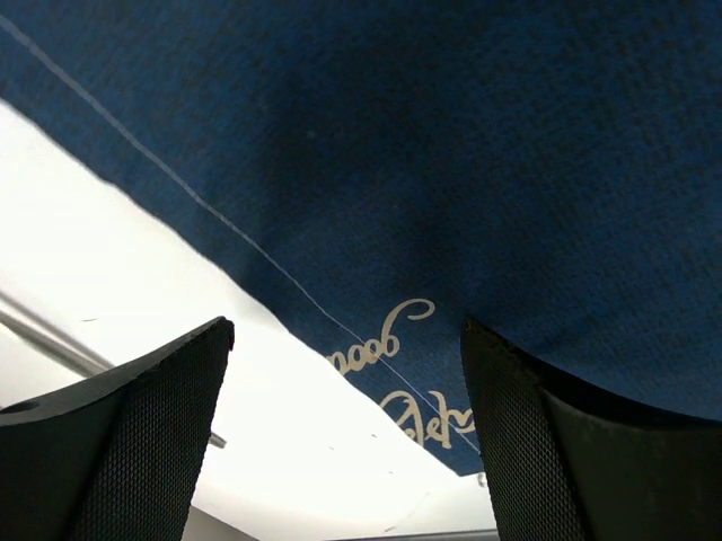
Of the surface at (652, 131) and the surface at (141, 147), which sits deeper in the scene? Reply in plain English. The surface at (141, 147), by depth.
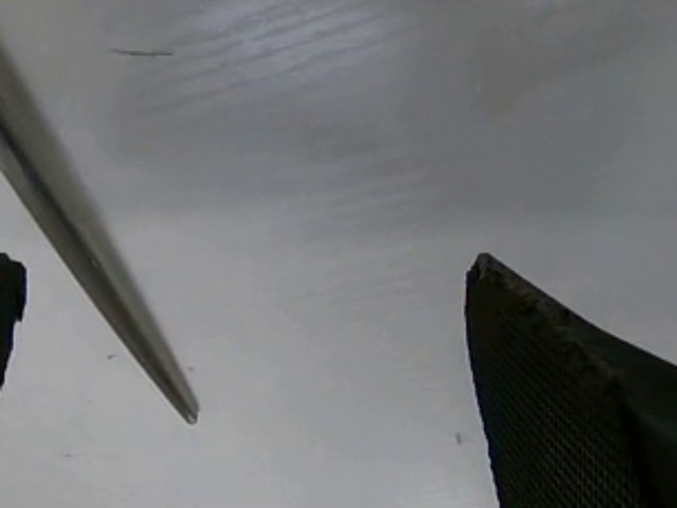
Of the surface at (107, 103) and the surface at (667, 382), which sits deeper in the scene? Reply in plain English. The surface at (107, 103), by depth.
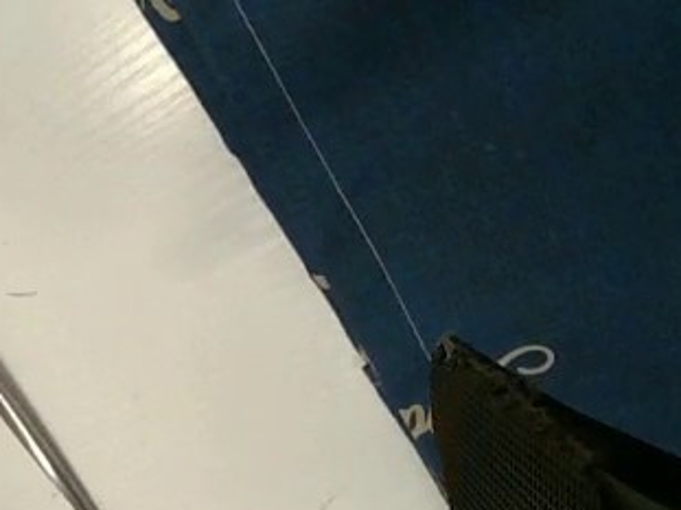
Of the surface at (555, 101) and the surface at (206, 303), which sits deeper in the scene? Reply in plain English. The surface at (206, 303), by depth.
